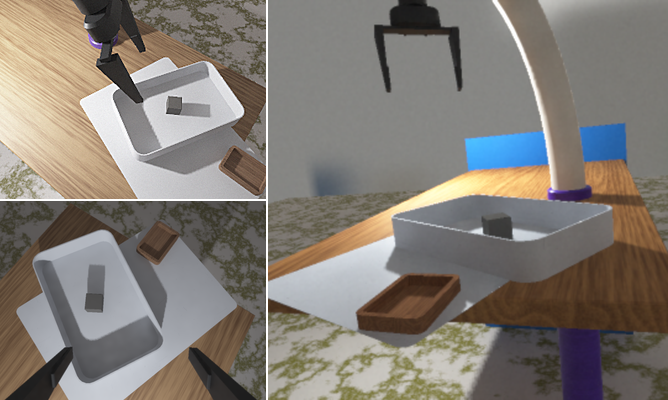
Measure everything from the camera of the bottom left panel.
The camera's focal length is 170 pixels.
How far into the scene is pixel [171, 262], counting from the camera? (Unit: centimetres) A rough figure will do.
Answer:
Estimated at 44 centimetres.
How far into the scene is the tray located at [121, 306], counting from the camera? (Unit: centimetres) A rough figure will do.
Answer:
Estimated at 40 centimetres.
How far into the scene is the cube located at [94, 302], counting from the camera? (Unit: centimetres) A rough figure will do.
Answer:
Estimated at 36 centimetres.
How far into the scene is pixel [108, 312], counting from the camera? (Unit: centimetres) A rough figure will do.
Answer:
Estimated at 39 centimetres.
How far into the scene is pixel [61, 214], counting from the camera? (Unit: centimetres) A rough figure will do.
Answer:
Estimated at 44 centimetres.
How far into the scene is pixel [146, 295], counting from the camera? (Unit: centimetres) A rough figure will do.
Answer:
Estimated at 41 centimetres.
